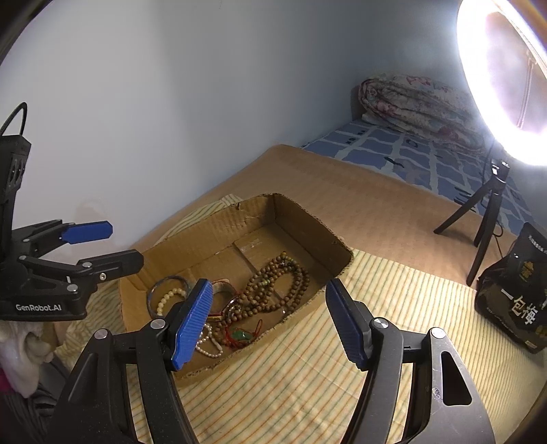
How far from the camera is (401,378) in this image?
0.154m

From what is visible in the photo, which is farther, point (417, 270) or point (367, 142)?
point (367, 142)

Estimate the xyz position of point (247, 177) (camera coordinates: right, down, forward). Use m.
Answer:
(-0.053, -0.116, 0.487)

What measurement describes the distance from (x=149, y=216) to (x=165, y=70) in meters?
0.290

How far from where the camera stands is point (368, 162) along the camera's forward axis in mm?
550

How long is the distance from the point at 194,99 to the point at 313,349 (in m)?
0.462

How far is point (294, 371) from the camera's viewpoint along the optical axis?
0.611ft

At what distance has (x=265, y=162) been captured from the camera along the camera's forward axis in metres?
0.532

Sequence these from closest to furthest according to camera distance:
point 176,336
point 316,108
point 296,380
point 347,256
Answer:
1. point 176,336
2. point 296,380
3. point 347,256
4. point 316,108

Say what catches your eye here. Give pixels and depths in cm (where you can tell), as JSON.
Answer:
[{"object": "brown bead necklace", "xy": [274, 287]}, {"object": "black printed bag", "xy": [513, 294]}, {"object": "open cardboard box", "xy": [308, 219], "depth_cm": 27.7}]

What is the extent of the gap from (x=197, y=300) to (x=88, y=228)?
156mm

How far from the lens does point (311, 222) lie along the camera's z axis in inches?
10.74

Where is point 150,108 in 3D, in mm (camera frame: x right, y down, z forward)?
(-212, -211, 287)

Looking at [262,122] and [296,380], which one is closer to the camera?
[296,380]

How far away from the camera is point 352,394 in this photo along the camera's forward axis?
0.508 feet

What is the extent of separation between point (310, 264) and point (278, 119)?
456 mm

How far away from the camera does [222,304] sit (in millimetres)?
250

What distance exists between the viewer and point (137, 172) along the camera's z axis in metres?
0.323
